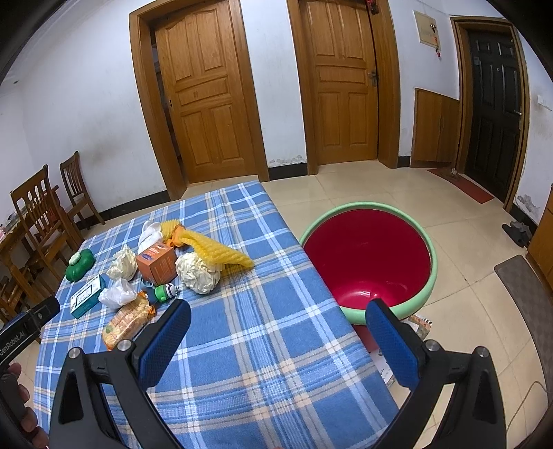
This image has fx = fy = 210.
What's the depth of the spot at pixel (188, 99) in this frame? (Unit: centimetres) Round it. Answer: 156 centimetres
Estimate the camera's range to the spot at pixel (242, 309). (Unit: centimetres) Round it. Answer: 23 centimetres
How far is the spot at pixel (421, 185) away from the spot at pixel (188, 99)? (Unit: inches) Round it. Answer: 90 inches
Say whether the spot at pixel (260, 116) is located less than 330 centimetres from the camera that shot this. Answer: Yes
